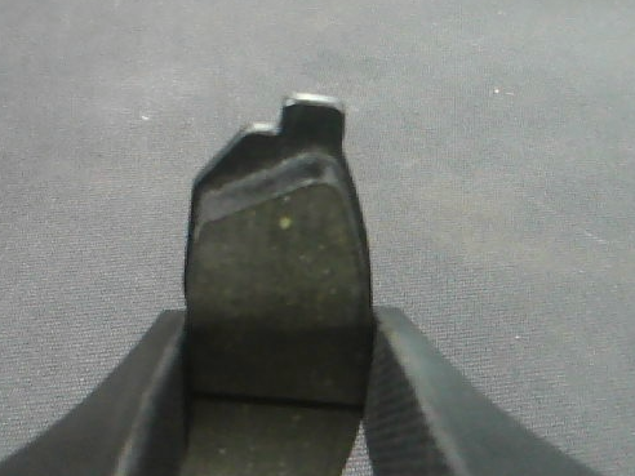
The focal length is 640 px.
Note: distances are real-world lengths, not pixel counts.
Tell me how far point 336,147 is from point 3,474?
0.223 ft

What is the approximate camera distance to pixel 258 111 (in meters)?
0.49

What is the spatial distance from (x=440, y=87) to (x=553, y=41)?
12.3 cm

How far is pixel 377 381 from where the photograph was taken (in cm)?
11.3

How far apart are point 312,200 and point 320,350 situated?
0.03m

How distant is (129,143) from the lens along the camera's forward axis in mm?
456

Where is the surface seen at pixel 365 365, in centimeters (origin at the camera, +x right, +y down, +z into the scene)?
(0.9, 2.3, 11.9)

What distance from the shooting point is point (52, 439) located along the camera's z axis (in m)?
0.08

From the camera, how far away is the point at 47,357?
345mm

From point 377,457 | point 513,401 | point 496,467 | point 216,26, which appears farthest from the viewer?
point 216,26

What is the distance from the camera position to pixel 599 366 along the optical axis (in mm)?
370

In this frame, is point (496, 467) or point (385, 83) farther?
point (385, 83)

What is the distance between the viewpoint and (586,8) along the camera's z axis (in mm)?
598

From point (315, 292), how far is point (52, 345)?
0.926 ft

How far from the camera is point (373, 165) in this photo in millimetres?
458

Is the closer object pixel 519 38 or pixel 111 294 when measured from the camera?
pixel 111 294

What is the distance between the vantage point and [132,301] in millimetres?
371

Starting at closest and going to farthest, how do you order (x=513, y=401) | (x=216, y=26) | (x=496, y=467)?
(x=496, y=467) < (x=513, y=401) < (x=216, y=26)

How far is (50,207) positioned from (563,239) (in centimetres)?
33.7

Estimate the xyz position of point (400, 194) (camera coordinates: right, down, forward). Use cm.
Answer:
(5.7, -3.1, 44.3)

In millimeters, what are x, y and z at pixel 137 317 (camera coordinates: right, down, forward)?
(-103, 46, 364)

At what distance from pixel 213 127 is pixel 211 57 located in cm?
8.8

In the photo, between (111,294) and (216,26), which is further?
(216,26)
